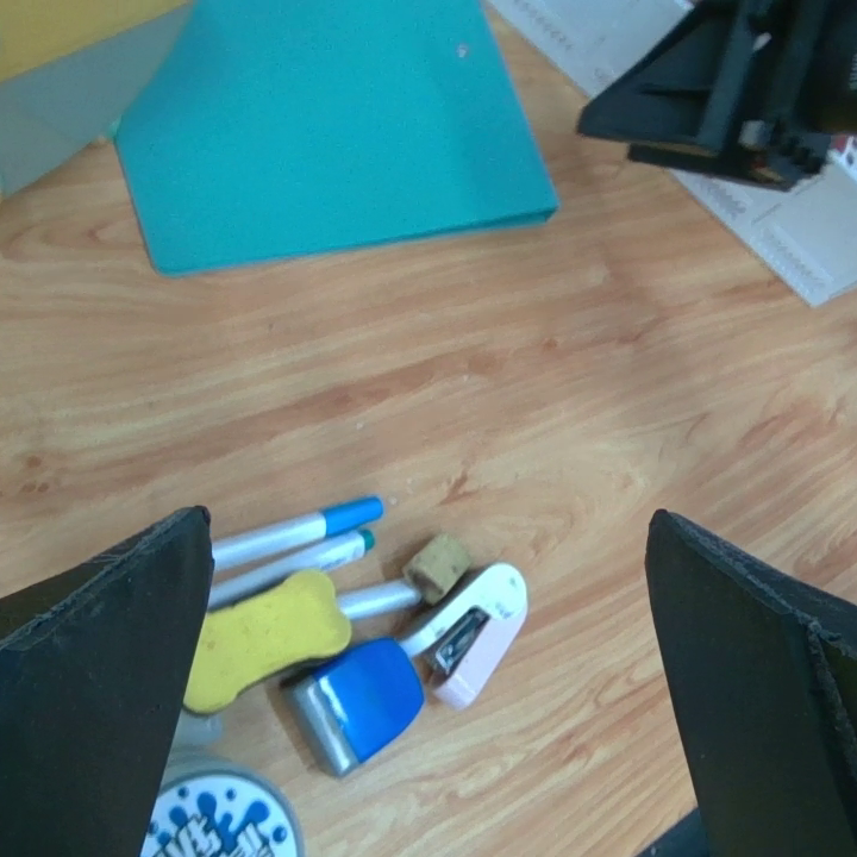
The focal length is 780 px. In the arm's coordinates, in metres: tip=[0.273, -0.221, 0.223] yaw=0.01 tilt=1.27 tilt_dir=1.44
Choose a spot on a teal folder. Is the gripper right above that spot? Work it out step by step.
Teal folder: pixel (323, 135)
Where the gripper would land: (237, 632)
Gap right in the image ≈ 0.024 m
Gap up in the image ≈ 0.265 m
Image right, in the arm's axes = (cos(yaw), sin(yaw)) = (cos(0.01), sin(0.01)) = (1.000, 0.010)
Image up, in the arm's axes = (-sin(yaw), cos(yaw)) = (-0.010, 1.000)
Move = gap right * image right + gap up * image up = 0.024 * (1.000, 0.010) + 0.265 * (-0.010, 1.000) = (0.021, 0.265) m
New position = tip + move = (0.273, -0.221) + (0.021, 0.265) = (0.294, 0.044) m
Distance to move = sqrt(0.021^2 + 0.265^2) = 0.266 m
Lined up (within 0.02 m)? 0.266 >= 0.02, so no
